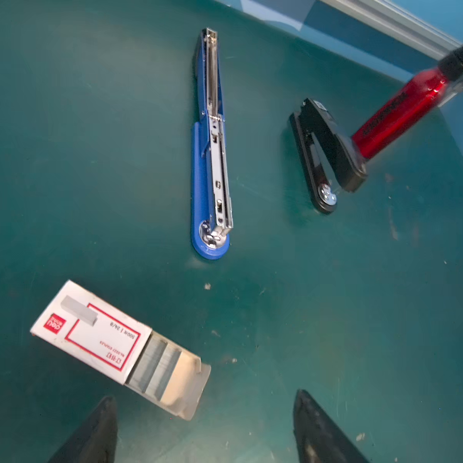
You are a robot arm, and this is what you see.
> Looking at the front of a transparency of this image, is the blue stapler on the left or right of the staples?
Right
> If the staples rolls and bumps the blue stapler, does the blue stapler get pushed right or left as the camera sees it?
Right
> Once the picture is rotated 180 degrees, which would have the larger top-origin y pixel value, the staples or the blue stapler?
The blue stapler
